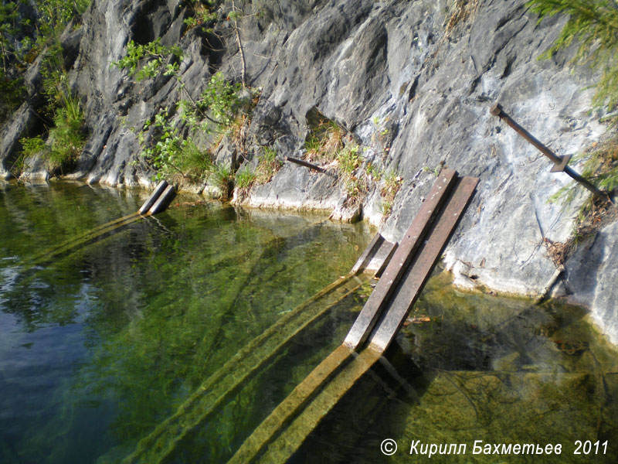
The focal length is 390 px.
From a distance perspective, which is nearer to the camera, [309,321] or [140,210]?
[309,321]

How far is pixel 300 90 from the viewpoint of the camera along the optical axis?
31.7 ft

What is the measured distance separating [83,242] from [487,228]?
20.9 ft

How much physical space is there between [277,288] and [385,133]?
4.36 metres

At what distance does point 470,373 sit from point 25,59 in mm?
28188

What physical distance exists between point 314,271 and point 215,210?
5.10m

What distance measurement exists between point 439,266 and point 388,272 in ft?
5.86

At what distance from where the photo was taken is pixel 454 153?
511cm

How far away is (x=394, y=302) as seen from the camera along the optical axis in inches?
115

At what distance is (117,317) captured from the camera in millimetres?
3934

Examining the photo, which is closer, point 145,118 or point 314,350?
point 314,350

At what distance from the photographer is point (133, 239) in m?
7.08

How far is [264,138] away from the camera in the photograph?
1018cm

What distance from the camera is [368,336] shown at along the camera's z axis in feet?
9.59

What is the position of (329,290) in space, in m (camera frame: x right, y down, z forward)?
(0.22, 0.62, 4.19)

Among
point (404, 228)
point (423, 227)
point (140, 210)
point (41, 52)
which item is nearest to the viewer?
point (423, 227)

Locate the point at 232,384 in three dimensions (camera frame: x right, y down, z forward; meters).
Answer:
(-0.53, 1.06, 2.74)

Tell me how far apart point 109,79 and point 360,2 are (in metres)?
13.1

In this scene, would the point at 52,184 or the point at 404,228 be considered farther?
the point at 52,184

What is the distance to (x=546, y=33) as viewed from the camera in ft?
15.5

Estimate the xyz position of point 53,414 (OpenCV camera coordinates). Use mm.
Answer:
(-1676, 1194, 2588)

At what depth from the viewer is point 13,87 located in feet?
67.0

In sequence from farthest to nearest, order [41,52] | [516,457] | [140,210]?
[41,52] > [140,210] > [516,457]
